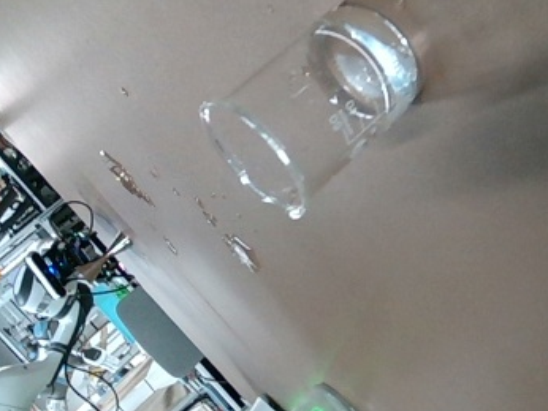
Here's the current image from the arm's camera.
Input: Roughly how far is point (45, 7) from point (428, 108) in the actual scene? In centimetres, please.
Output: 39.6 cm
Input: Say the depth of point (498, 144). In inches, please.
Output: 8.1 in
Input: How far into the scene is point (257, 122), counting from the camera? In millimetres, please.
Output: 184 mm
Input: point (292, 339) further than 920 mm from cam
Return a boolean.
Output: false
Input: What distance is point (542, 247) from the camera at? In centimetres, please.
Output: 22.4 cm
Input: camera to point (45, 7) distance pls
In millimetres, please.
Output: 504 mm
